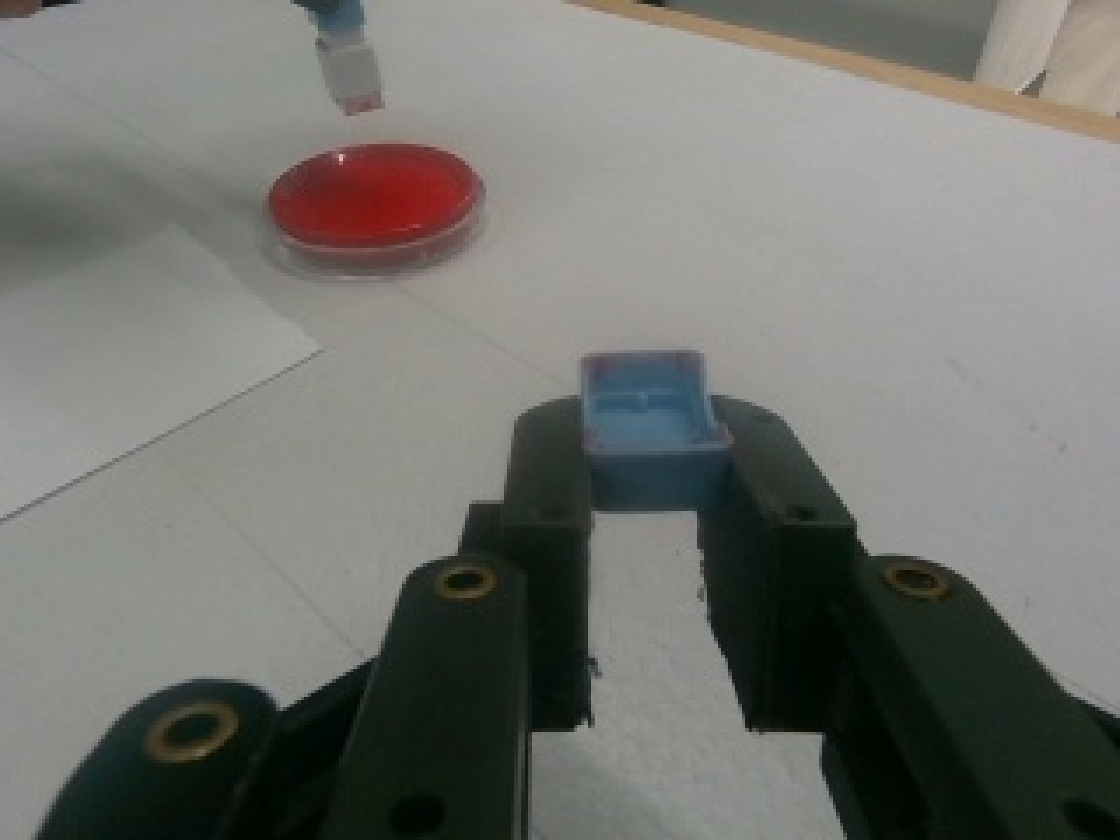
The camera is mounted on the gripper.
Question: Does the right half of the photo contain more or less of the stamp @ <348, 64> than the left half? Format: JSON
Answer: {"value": "less"}

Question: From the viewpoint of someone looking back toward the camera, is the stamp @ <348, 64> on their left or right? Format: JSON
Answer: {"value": "right"}

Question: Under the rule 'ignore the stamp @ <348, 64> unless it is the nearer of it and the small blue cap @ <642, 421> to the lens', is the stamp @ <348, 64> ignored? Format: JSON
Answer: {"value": "yes"}

